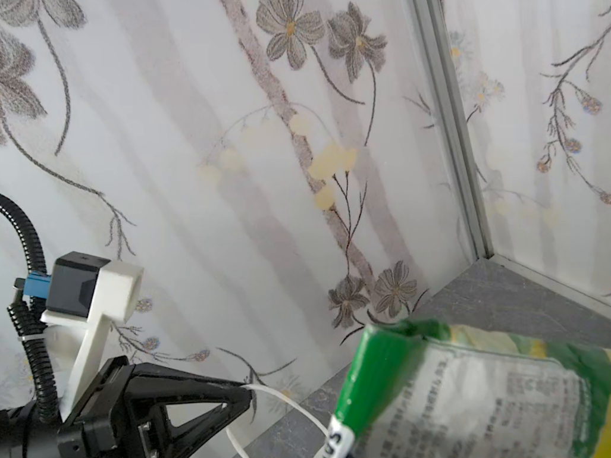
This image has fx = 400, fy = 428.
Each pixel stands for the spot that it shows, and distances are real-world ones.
Between point [351, 128] and point [91, 146], how far is it? -> Roughly 0.369 m in a straight line.
Does the camera see point [214, 282] from a shorter distance than point [44, 425]? Answer yes or no. -> No.
I'd like the distance from the camera to point [472, 78]. -> The depth is 0.639 m.
Identify the one closer to the camera: point [91, 146] or point [580, 235]. -> It's point [91, 146].
From where this photo was taken, how far away is point [351, 128]? -> I'd estimate 0.648 m.
In this image, is point [602, 178] over 0.35 m away from the camera? Answer yes or no. -> Yes.
